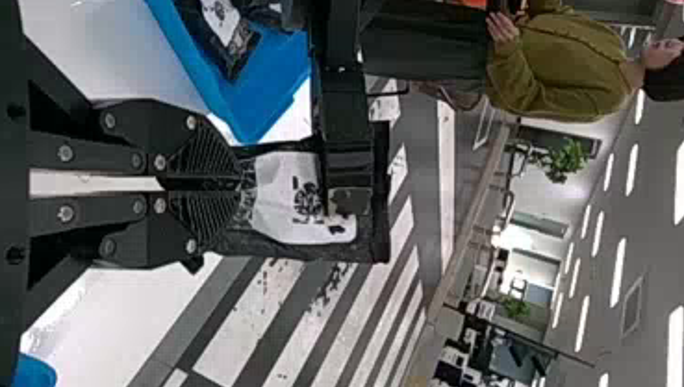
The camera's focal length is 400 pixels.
Could you estimate how far the point at <136, 274> is from the camera?
a. 0.54m b. 0.92m c. 0.31m
=> a.
From where the camera is, is the point at <545, 319> the more distant one compared to the point at <84, 317>?
a. No b. Yes
=> b.
Range to the point at <418, 178>?
a. 8.20m b. 4.12m
=> b.
Camera-to-point at <104, 17> range?
a. 0.42m b. 0.20m c. 0.09m
=> a.
Tell me the distance between the camera and the point at <408, 167>.
a. 15.35m b. 7.58m c. 3.75m
=> c.
How far is the point at <401, 199> from where the picture was taken?
a. 3.80m b. 2.44m c. 9.27m d. 5.94m
=> a.
Can you estimate how far the point at <136, 274> is from the point at <401, 199>?
a. 1.67m b. 0.41m c. 0.83m d. 3.37m
=> d.
Determine the distance from the point at <418, 178> to the point at <104, 17>.
a. 3.84m b. 6.67m c. 11.61m d. 20.19m
=> a.
